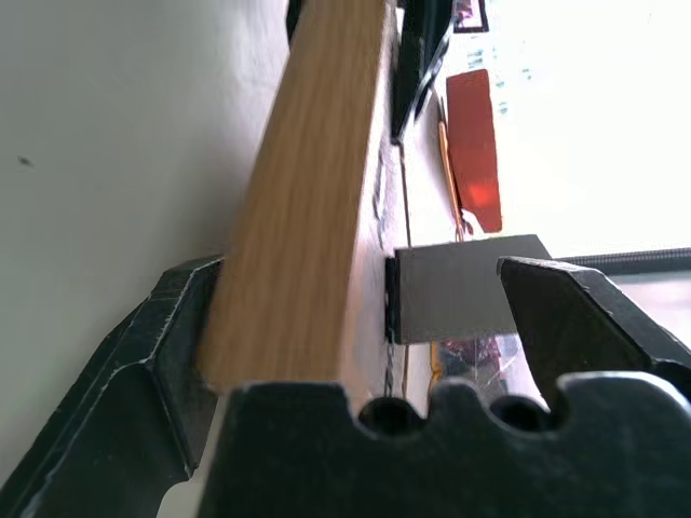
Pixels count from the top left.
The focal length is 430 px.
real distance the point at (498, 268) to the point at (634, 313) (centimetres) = 4.1
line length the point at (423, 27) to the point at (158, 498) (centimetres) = 13.8
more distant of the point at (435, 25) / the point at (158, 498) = point at (435, 25)
